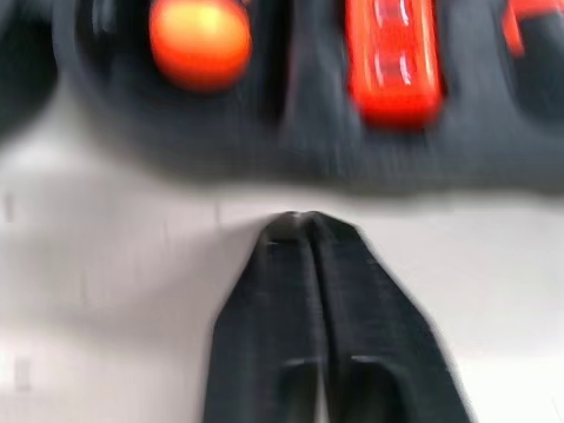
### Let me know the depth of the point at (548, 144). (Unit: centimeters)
8.8

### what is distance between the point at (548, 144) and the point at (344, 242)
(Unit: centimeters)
4.3

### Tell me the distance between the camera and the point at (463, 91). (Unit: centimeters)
9.4

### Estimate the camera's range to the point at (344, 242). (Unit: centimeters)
8.5

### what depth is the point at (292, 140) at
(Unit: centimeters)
8.3

